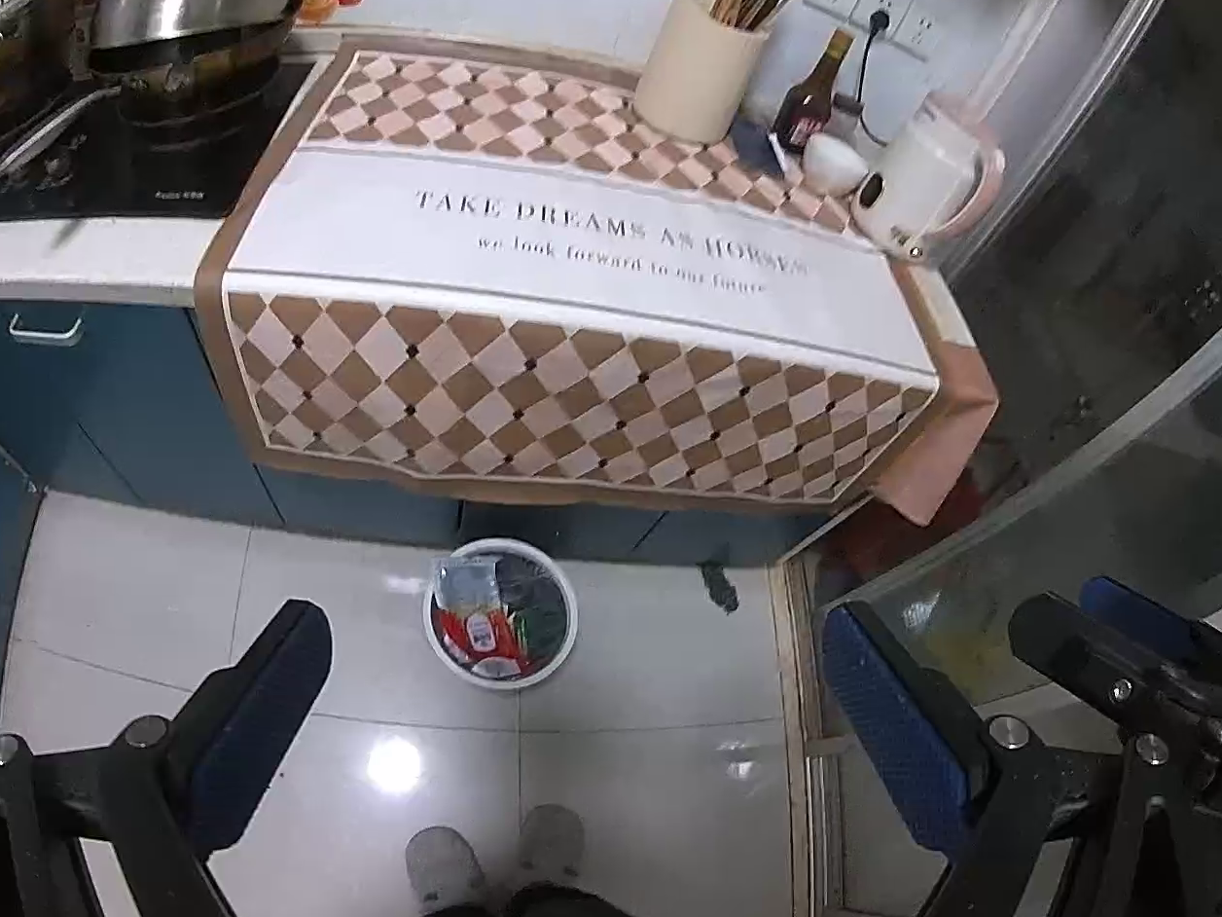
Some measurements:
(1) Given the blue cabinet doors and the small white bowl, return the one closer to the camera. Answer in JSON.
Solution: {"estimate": "blue cabinet doors"}
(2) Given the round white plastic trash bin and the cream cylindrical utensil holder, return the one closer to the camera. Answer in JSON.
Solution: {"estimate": "cream cylindrical utensil holder"}
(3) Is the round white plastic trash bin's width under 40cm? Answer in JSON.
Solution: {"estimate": true}
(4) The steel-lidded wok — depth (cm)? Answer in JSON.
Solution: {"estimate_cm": 44.1}
